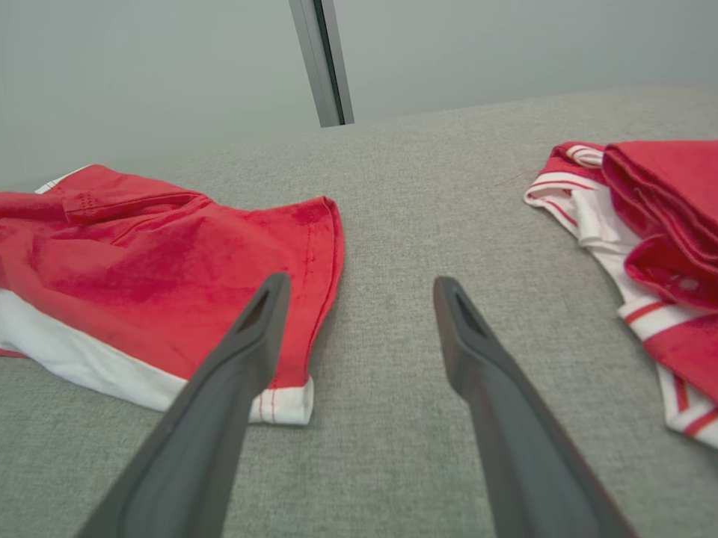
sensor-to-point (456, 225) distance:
216 millimeters.
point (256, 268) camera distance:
198 millimeters.
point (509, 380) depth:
72 millimeters.
